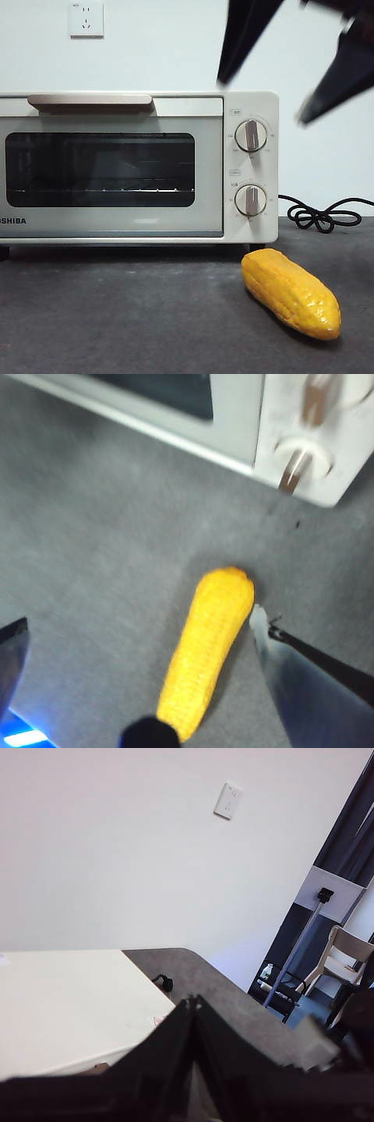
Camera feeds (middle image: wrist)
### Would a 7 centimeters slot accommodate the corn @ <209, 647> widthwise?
yes

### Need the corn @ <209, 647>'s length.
Best guess, 13.0 centimeters.

